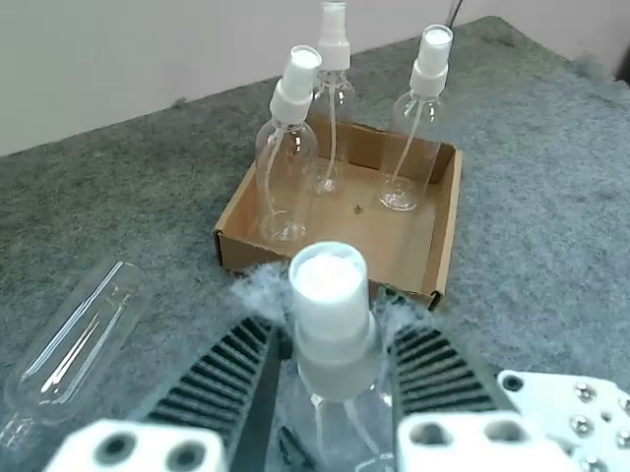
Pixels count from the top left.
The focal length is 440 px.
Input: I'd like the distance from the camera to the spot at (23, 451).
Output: 23.6 cm.
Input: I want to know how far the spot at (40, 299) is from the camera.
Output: 29.8 cm.
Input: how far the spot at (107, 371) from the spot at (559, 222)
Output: 36.1 cm.
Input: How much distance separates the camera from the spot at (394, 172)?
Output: 36.5 cm.
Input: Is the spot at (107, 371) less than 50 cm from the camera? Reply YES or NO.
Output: YES.
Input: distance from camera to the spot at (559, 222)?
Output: 37.8 cm.
